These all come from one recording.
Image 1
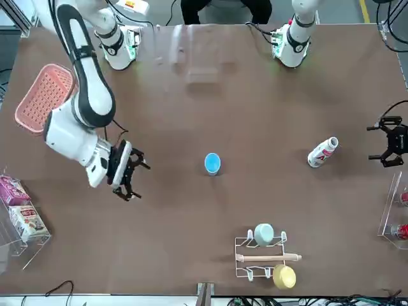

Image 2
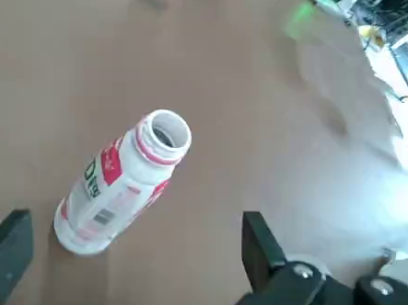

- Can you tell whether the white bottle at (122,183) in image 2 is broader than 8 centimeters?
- no
